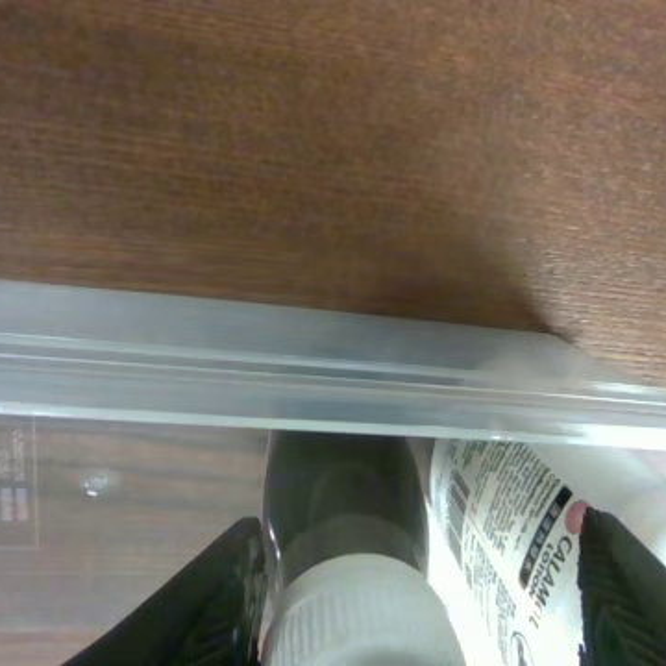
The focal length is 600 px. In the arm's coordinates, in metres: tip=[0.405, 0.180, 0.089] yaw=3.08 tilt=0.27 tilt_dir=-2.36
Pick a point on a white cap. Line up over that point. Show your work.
White cap: pixel (361, 611)
Spot straight below the gripper: (398, 551)
Gap right in the image ~ -0.008 m
Gap up in the image ~ -0.002 m
Image right, in the arm's axes = (cos(yaw), sin(yaw)) = (cos(3.08), sin(3.08)) = (-0.998, 0.062)
Image up, in the arm's axes = (-sin(yaw), cos(yaw)) = (-0.062, -0.998)
Move = gap right * image right + gap up * image up = -0.008 * (-0.998, 0.062) + (-0.002) * (-0.062, -0.998) = (0.008, 0.002) m
Goal = tip + move = (0.405, 0.180) + (0.008, 0.002) = (0.413, 0.182) m
Distance to move = sqrt(0.008**2 + 0.002**2) = 0.008 m
Already lined up (within 0.02 m)? 0.008 < 0.02, so yes
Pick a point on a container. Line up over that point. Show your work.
Container: pixel (24, 370)
Spot straight below the gripper: (398, 551)
Gap right in the image ~ -0.051 m
Gap up in the image ~ 0.031 m
Image right, in the arm's axes = (cos(yaw), sin(yaw)) = (cos(3.08), sin(3.08)) = (-0.998, 0.062)
Image up, in the arm's axes = (-sin(yaw), cos(yaw)) = (-0.062, -0.998)
Move = gap right * image right + gap up * image up = -0.051 * (-0.998, 0.062) + 0.031 * (-0.062, -0.998) = (0.049, -0.034) m
Goal = tip + move = (0.405, 0.180) + (0.049, -0.034) = (0.454, 0.146) m
Distance to move = sqrt(0.049**2 + (-0.034)**2) = 0.060 m
Already lined up (within 0.02 m)? 0.060 >= 0.02, so no
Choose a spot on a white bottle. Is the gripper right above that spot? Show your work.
White bottle: pixel (513, 491)
Spot straight below the gripper: (398, 551)
Gap right in the image ~ 0.032 m
Gap up in the image ~ -0.011 m (measured in the arm's xy plane; from this camera angle, the point appears above the landing spot)
Image right, in the arm's axes = (cos(yaw), sin(yaw)) = (cos(3.08), sin(3.08)) = (-0.998, 0.062)
Image up, in the arm's axes = (-sin(yaw), cos(yaw)) = (-0.062, -0.998)
Move = gap right * image right + gap up * image up = 0.032 * (-0.998, 0.062) + (-0.011) * (-0.062, -0.998) = (-0.031, 0.013) m
Goal = tip + move = (0.405, 0.180) + (-0.031, 0.013) = (0.374, 0.193) m
Distance to move = sqrt((-0.031)**2 + 0.013**2) = 0.034 m
Lined up (within 0.02 m)? 0.034 >= 0.02, so no
